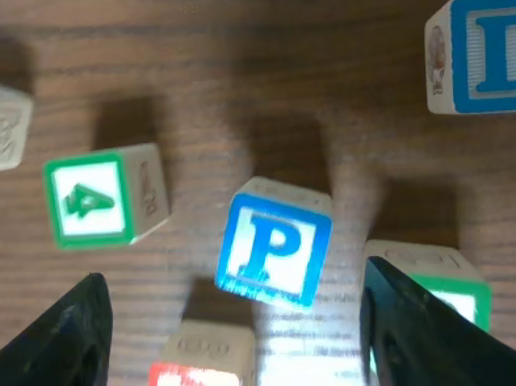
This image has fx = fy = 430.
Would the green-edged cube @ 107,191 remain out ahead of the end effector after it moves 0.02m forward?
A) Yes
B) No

A

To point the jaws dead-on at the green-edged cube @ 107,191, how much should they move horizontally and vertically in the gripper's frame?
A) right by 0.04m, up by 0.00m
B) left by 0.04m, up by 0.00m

B

